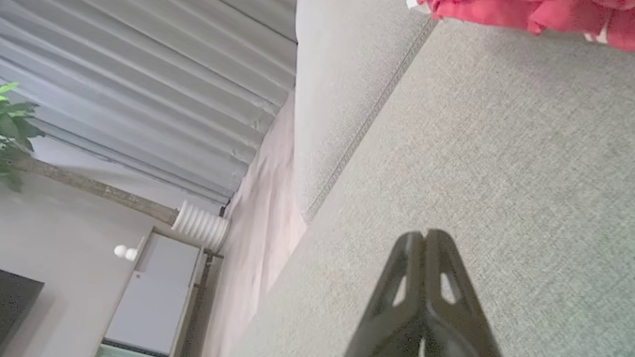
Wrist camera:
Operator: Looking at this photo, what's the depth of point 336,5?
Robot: 0.97 m
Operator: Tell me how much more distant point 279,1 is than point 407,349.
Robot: 3.52 m
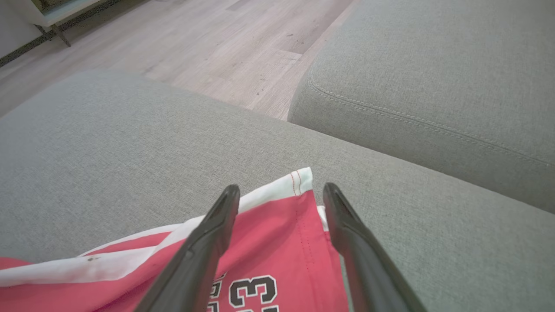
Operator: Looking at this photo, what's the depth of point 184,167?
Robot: 0.22 m
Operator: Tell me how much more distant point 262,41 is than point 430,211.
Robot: 0.95 m
